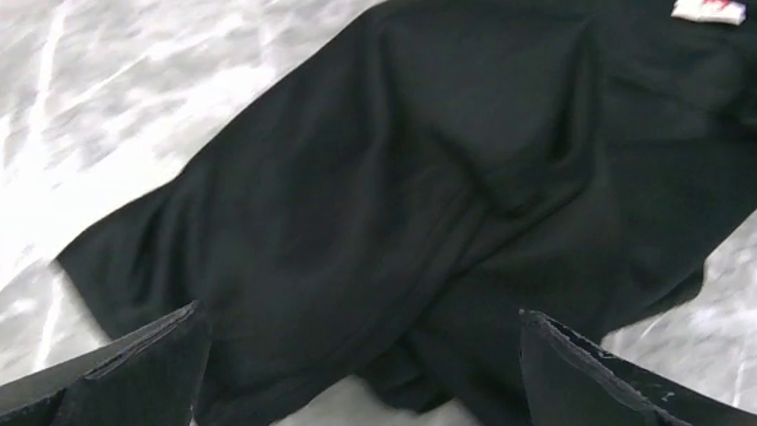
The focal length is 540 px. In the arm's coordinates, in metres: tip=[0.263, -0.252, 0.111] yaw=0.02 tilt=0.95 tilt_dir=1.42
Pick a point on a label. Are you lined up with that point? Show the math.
Label: pixel (695, 7)
Going straight down, the gripper lands at: (330, 308)
Gap right in the image ≈ 0.187 m
Gap up in the image ≈ 0.153 m
Image right, in the arm's axes = (cos(yaw), sin(yaw)) = (cos(0.02), sin(0.02)) = (1.000, 0.020)
Image up, in the arm's axes = (-sin(yaw), cos(yaw)) = (-0.020, 1.000)
Move = gap right × image right + gap up × image up = 0.187 × (1.000, 0.020) + 0.153 × (-0.020, 1.000) = (0.184, 0.157) m
Goal = tip + move = (0.263, -0.252) + (0.184, 0.157) = (0.447, -0.095) m
Length of the move = √(0.184² + 0.157²) = 0.242 m
Lined up (within 0.02 m)? 0.242 ≥ 0.02, so no
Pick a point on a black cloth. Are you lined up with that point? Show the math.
Black cloth: pixel (390, 194)
Going straight down, the gripper lands at: (330, 308)
Gap right in the image ≈ 0.024 m
Gap up in the image ≈ 0.047 m
Image right, in the arm's axes = (cos(yaw), sin(yaw)) = (cos(0.02), sin(0.02)) = (1.000, 0.020)
Image up, in the arm's axes = (-sin(yaw), cos(yaw)) = (-0.020, 1.000)
Move = gap right × image right + gap up × image up = 0.024 × (1.000, 0.020) + 0.047 × (-0.020, 1.000) = (0.023, 0.047) m
Goal = tip + move = (0.263, -0.252) + (0.023, 0.047) = (0.286, -0.205) m
Length of the move = √(0.023² + 0.047²) = 0.052 m
Lined up (within 0.02 m)? 0.052 ≥ 0.02, so no
